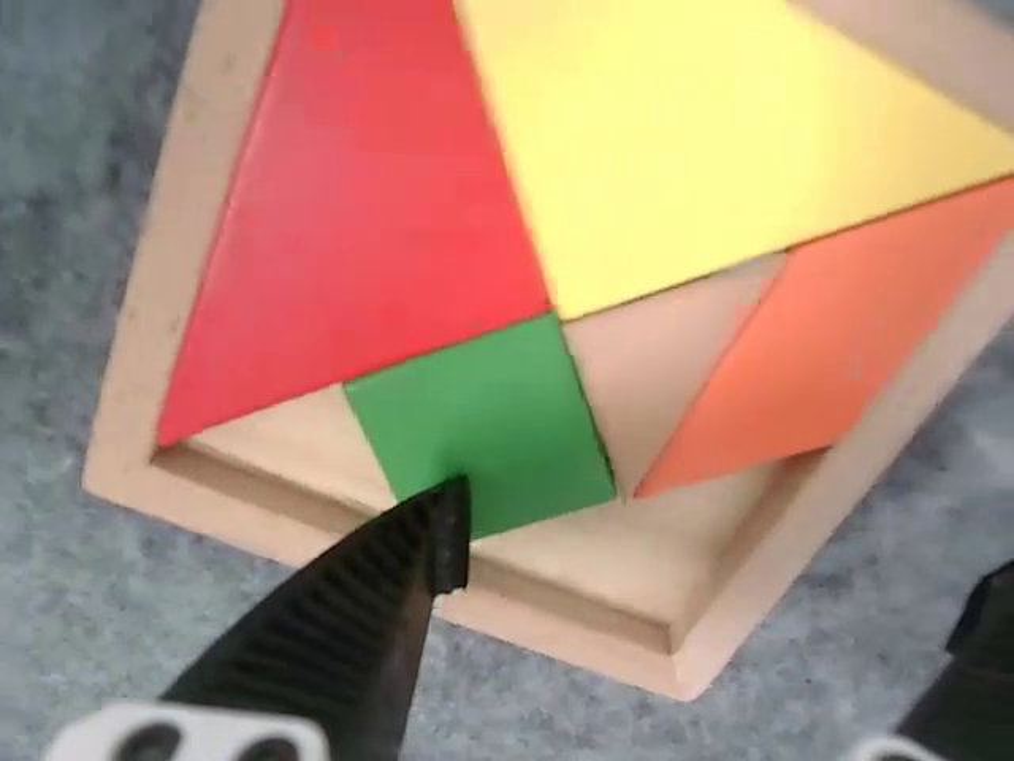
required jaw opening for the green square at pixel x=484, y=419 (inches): 1.5
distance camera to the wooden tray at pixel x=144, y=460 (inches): 4.8
